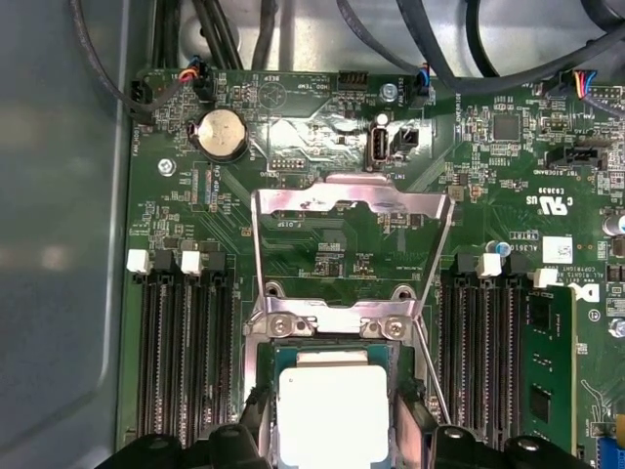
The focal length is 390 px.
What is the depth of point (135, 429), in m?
0.16
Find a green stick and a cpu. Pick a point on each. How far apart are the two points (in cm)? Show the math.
Green stick: pixel (542, 371), depth ≈ 14.4 cm
Cpu: pixel (333, 411), depth ≈ 14.6 cm
Offset in the image plane ≈ 8.0 cm
Depth offset = 14.6 - 14.4 = 0.2 cm
Total distance = √(offset in the image plane² + depth offset²) = √(8.0² + 0.2²) = 8.0 cm
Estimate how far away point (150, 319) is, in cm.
15.8
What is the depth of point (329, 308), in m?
0.16
